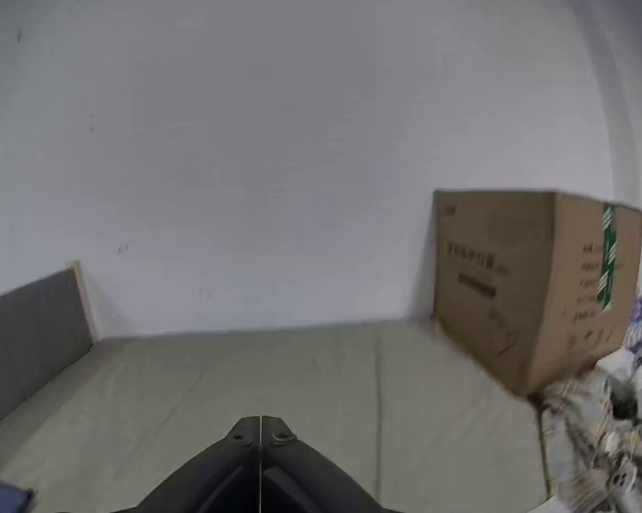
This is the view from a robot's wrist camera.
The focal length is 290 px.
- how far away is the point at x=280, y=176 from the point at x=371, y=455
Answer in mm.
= 893
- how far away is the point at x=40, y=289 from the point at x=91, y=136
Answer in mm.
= 671
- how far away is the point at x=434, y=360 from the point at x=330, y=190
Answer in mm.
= 664
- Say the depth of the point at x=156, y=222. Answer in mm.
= 993
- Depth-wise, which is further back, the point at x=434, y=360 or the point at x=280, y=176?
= point at x=280, y=176
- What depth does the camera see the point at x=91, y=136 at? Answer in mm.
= 892
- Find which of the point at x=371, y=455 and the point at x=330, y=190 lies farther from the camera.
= point at x=330, y=190
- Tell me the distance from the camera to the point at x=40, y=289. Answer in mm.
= 708
